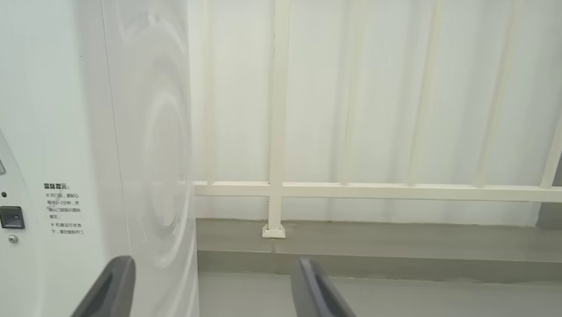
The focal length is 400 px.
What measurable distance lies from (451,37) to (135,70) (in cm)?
110.4

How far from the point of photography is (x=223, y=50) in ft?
4.083

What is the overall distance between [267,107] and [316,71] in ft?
0.560

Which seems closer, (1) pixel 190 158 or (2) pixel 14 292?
(2) pixel 14 292

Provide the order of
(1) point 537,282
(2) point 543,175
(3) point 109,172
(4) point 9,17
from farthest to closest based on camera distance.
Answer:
(2) point 543,175 → (1) point 537,282 → (3) point 109,172 → (4) point 9,17

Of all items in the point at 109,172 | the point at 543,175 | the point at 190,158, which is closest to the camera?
the point at 109,172

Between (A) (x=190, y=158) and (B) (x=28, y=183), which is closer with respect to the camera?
(B) (x=28, y=183)

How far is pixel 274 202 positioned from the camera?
1301 millimetres

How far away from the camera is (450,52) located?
1.303 metres

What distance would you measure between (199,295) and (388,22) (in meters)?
0.935

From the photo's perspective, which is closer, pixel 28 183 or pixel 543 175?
pixel 28 183

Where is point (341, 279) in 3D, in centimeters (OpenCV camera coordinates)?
(18.6, 36.1, 120.2)

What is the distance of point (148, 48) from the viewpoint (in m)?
0.459

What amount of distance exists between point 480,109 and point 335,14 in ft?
1.678

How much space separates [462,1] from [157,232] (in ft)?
3.731

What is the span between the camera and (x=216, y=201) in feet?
4.551

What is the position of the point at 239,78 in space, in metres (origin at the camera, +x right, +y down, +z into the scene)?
(-0.128, -0.238, 1.259)

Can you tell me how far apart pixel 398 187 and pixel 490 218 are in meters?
0.393

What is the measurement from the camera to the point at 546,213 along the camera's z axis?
1.474 metres

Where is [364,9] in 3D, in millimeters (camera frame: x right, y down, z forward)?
(220, -399, 1245)

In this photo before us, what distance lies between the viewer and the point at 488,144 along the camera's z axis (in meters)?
1.329

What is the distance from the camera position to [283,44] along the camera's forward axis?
1.201 metres

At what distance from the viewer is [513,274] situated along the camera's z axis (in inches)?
48.51
